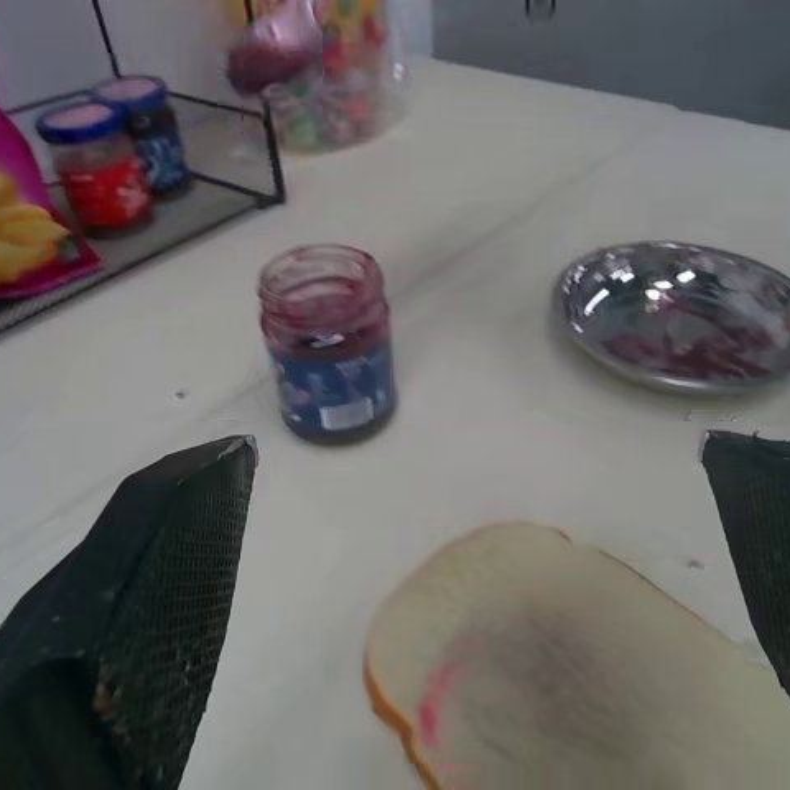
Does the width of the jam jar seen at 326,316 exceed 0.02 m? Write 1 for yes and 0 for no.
1
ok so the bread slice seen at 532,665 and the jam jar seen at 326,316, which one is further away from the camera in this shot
jam jar
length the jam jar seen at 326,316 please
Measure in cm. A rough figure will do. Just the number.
9
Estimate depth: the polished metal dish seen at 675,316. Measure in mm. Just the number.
364
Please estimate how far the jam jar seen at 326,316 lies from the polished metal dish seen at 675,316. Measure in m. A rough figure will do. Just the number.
0.20
